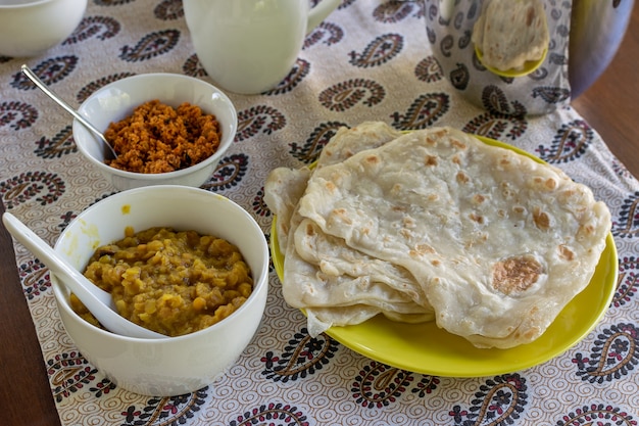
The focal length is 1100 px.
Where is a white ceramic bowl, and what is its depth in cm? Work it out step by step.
Position in the image: (180, 350)
Edge pixels: (163, 395), (167, 185)
Size in pixels = sqrt((167 - 163)^2 + (395 - 185)^2) = 210 px
Actual size ≈ 14.5 cm
Distance from the camera = focal length * actual size / size in pixels = 1100 * 14.5 / 210 = 76.0 cm
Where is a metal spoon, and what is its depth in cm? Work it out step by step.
Position in the image: (69, 110)
Edge pixels: (22, 65), (116, 155)
Size in pixels = sqrt((116 - 22)^2 + (155 - 65)^2) = 130 px
Actual size ≈ 10.6 cm
Distance from the camera = focal length * actual size / size in pixels = 1100 * 10.6 / 130 = 89.7 cm
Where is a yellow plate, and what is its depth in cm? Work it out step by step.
Position in the image: (460, 350)
Edge pixels: (329, 335), (604, 311)
Size in pixels = sqrt((604 - 329)^2 + (335 - 311)^2) = 276 px
Actual size ≈ 19.8 cm
Distance from the camera = focal length * actual size / size in pixels = 1100 * 19.8 / 276 = 78.9 cm
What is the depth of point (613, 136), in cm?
101.4
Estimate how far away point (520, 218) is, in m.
0.837
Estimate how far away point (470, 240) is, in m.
0.822
